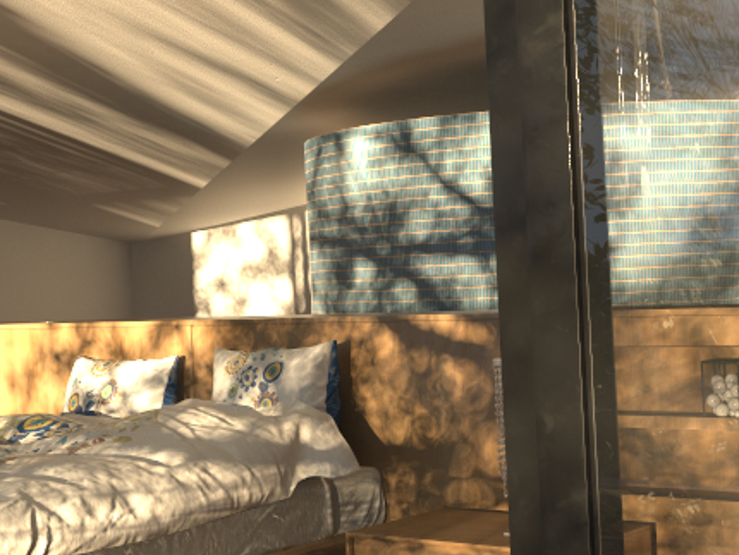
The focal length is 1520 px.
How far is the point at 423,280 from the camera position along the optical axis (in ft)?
19.9

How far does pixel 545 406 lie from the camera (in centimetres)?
130

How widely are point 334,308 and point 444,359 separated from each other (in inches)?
62.9

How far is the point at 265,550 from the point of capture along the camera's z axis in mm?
4720

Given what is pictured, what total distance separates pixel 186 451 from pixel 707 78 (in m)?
3.60

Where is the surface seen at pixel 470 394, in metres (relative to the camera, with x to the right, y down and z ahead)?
(0.33, 0.38, 4.95)

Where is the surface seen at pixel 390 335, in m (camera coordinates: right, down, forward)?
(0.07, 0.20, 5.15)

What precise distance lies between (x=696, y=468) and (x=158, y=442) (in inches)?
142

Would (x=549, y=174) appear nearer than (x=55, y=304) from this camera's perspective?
Yes

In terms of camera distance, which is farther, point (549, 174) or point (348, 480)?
point (348, 480)

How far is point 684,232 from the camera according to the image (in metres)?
1.22

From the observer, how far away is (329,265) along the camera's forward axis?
259 inches

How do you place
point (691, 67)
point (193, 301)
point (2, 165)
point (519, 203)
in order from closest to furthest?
point (691, 67)
point (519, 203)
point (2, 165)
point (193, 301)

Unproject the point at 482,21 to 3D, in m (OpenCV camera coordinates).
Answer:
(0.42, -0.94, 5.56)

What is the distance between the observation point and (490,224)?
5911mm

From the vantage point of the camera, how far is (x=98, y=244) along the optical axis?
11.4 m

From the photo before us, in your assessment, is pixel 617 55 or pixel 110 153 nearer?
pixel 617 55

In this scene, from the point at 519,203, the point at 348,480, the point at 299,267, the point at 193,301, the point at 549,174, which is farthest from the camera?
the point at 193,301

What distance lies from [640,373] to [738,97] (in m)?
0.24

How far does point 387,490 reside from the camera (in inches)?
204

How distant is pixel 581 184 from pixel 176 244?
33.5 ft

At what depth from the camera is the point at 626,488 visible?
1261 mm

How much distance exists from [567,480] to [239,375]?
13.4 feet
